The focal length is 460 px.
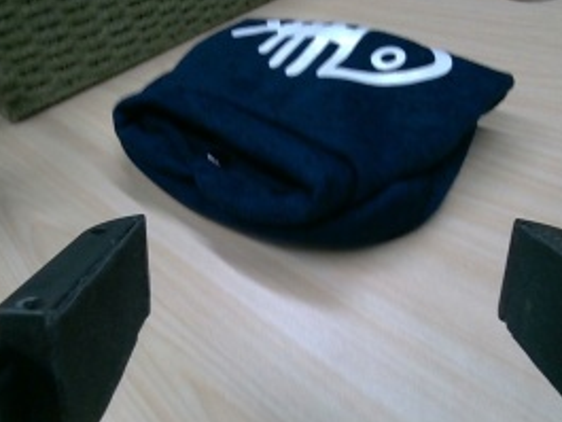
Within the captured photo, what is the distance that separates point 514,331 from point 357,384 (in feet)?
0.301

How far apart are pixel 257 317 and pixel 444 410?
82 mm

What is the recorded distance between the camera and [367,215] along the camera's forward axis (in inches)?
8.19

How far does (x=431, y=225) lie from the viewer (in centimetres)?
22.8

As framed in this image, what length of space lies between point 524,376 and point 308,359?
7.9 centimetres

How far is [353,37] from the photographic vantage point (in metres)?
0.286

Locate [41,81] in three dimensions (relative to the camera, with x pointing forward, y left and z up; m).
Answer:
(0.371, 0.195, 0.105)

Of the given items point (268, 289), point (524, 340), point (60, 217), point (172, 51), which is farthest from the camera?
point (172, 51)

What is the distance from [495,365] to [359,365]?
0.164 feet

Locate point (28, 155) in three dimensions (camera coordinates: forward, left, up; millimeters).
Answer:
(332, 183, 40)

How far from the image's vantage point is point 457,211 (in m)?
0.233

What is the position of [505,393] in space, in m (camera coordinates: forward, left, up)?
(0.164, -0.080, -0.065)

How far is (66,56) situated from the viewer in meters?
0.377

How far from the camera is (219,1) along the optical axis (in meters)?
0.458

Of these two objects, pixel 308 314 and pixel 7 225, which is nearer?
pixel 308 314

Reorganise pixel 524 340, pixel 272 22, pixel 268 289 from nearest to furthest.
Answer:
pixel 524 340 → pixel 268 289 → pixel 272 22

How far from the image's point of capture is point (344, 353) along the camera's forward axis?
7.25 inches

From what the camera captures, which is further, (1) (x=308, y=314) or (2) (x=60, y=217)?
(2) (x=60, y=217)

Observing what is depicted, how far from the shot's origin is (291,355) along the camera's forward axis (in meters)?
0.187

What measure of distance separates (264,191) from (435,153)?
0.085 m

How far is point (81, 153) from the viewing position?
325 mm

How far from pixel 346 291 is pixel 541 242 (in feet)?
0.416

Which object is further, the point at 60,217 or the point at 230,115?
the point at 60,217
